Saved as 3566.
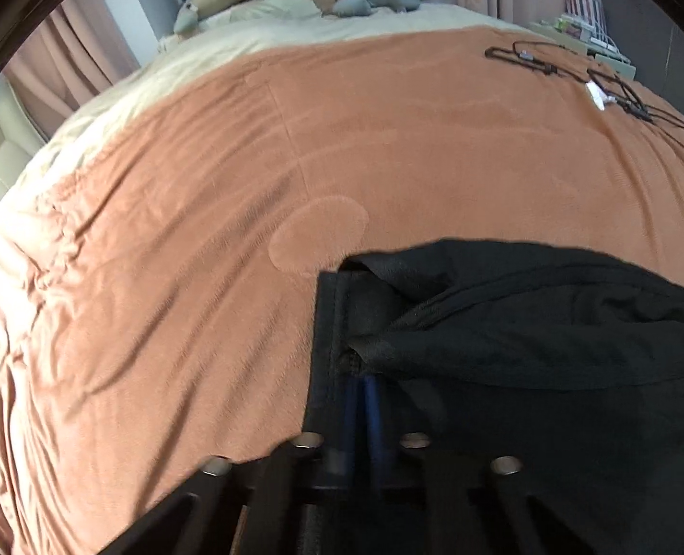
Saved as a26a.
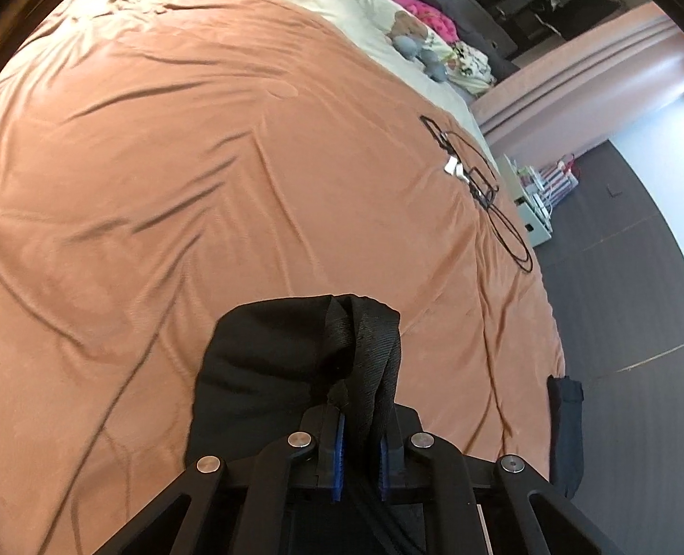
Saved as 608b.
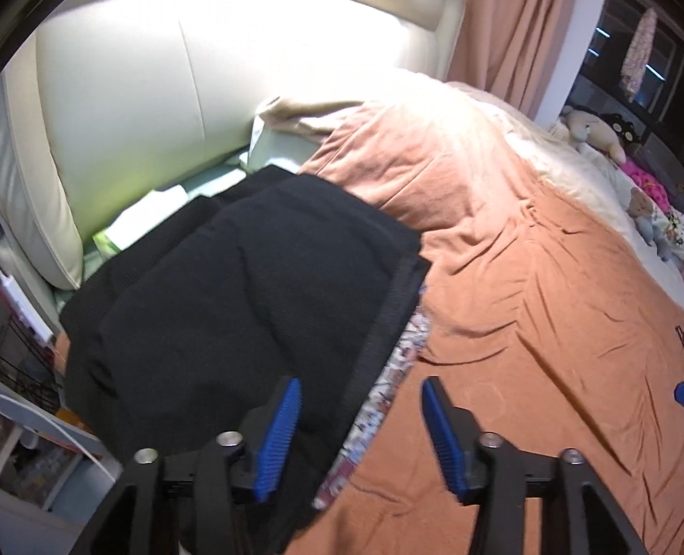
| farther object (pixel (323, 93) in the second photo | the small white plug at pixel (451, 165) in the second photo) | The small white plug at pixel (451, 165) in the second photo. |
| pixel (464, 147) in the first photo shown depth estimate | 7 inches. |
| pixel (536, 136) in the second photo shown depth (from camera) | 46 inches. |
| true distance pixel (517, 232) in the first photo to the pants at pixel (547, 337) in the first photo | 2 inches. |
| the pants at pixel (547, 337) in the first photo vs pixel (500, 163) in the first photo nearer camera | The pants at pixel (547, 337) in the first photo. |
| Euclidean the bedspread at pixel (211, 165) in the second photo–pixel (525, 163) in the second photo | 66 inches. |
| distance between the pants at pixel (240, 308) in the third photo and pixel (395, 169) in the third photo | 13 inches. |
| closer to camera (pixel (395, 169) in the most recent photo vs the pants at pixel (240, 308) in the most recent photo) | The pants at pixel (240, 308) in the most recent photo. |
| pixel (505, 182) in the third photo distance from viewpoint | 23 inches. |
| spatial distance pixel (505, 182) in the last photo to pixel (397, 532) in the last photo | 27 inches. |
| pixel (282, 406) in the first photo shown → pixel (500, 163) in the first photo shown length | 7 inches. |
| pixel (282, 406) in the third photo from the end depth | 4 inches. |
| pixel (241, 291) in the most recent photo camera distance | 7 inches. |
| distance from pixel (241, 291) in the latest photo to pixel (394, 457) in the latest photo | 7 inches. |
